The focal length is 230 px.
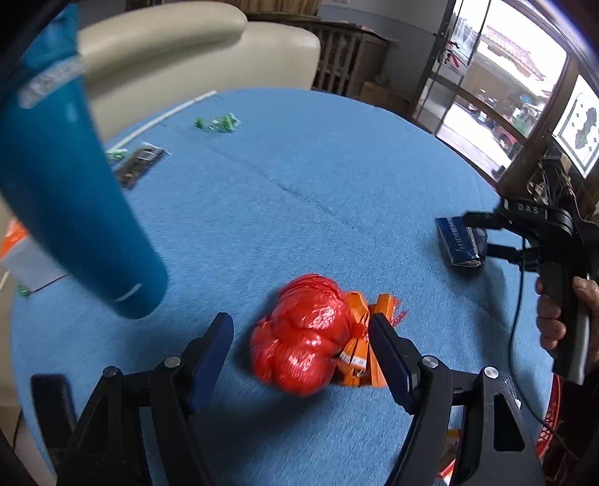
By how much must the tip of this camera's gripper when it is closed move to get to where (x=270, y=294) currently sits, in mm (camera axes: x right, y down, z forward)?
(-22, -6, 45)

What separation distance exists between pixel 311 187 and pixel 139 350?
0.759ft

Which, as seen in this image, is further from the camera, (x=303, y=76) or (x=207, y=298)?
(x=303, y=76)

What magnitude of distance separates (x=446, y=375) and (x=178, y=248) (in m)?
0.21

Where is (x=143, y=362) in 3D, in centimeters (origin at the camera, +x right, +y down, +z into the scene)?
(-11.5, 7.8, 12.8)

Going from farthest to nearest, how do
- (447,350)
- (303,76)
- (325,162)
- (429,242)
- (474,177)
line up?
(303,76)
(474,177)
(325,162)
(429,242)
(447,350)

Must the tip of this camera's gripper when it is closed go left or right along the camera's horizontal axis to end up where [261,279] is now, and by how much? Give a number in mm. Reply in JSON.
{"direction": "left", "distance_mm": 29}

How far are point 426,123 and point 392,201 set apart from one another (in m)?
1.80

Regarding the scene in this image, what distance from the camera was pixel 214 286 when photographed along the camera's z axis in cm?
17.1

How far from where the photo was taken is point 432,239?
23.7 cm

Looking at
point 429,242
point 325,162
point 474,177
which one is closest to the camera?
point 429,242

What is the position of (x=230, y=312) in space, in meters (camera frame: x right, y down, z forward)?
(-0.051, 0.041, 0.163)

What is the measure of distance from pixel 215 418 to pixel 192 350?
83 millimetres

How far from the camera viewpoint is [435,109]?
53.03 inches

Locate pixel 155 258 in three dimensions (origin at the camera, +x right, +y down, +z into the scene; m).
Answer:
(-0.105, 0.001, 0.146)

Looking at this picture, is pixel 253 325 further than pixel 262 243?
No

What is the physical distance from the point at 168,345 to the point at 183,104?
0.45 m

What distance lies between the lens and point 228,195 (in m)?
0.22

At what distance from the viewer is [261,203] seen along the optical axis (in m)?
0.22

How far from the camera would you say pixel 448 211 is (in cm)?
27.6

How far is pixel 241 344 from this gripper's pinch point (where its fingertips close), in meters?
0.05

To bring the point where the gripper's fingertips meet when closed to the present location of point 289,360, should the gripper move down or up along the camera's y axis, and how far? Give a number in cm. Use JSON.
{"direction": "down", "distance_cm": 1.9}

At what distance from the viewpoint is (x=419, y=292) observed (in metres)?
0.20

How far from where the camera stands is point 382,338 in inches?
3.72

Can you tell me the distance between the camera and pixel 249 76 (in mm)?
448

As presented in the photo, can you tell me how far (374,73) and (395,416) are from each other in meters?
2.37

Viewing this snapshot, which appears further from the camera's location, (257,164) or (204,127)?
(204,127)
